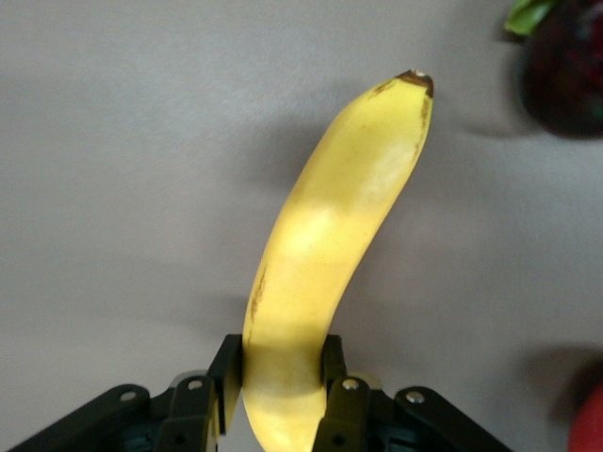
[request] Depth ordering question: the banana at (324,253) in front of the spot at pixel (350,360) relative to the camera?
a) Yes
b) No
[reply] a)
[request] Say the depth of the spot at pixel (531,184).
a) 0.170 meters
b) 0.109 meters
[reply] a)
[request] Is the spot at pixel (401,278) or the spot at pixel (538,30) the nearer one?
a) the spot at pixel (401,278)
b) the spot at pixel (538,30)
[reply] b)
[request] What's the depth to the spot at pixel (369,211)?
a) 0.064 meters
b) 0.132 meters
c) 0.031 meters
[reply] b)
[request] From the camera's point of view, is the spot at pixel (122,267) more than 0.1 meters away?
a) No
b) Yes
[reply] b)
[request] distance camera the spot at pixel (190,312)
a) 0.204 meters
b) 0.446 meters
[reply] a)
[request] The spot at pixel (190,312) and the banana at (324,253): distance?
a) 0.231 meters
b) 0.049 meters
c) 0.106 meters
[reply] c)
